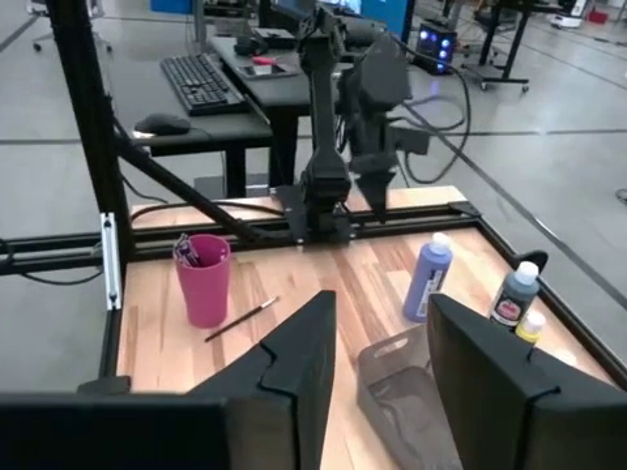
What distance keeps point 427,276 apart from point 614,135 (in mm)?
4914

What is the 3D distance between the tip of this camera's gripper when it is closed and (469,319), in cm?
2.6

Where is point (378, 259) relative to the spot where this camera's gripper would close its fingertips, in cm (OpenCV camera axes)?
(11.1, 2.9, 72.7)

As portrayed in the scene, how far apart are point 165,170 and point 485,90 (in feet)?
17.382

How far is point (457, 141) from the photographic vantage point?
150.27 inches

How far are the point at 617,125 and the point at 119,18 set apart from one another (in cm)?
602.8

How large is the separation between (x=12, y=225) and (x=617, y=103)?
252.84 inches

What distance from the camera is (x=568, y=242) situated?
2.638 meters

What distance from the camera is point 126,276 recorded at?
2.477ft

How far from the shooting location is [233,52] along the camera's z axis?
1447 mm

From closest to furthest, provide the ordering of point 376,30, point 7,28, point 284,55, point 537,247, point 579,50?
point 376,30
point 284,55
point 537,247
point 7,28
point 579,50

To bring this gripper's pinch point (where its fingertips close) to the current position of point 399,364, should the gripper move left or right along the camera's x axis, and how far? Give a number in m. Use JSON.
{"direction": "right", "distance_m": 0.111}

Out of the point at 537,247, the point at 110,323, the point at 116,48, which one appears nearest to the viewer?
the point at 110,323

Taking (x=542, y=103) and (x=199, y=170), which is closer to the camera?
(x=199, y=170)

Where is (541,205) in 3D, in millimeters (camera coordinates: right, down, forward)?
(1688, -217, 3003)

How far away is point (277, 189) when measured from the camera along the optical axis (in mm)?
979

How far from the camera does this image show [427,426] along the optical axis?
0.558 metres

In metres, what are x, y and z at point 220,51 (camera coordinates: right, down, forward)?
(-0.314, -0.623, 1.463)

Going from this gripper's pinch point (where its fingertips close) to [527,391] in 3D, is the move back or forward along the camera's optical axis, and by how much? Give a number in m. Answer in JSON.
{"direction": "back", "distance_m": 0.050}

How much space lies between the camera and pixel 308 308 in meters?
0.094

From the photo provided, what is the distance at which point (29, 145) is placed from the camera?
304.0cm

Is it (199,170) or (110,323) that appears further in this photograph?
(199,170)

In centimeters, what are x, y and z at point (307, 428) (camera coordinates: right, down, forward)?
(-0.1, 3.1, 6.9)

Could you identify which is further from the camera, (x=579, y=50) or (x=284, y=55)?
(x=579, y=50)

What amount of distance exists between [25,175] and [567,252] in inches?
134.03

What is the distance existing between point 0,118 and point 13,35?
221.1cm

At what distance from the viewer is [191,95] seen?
123.3cm
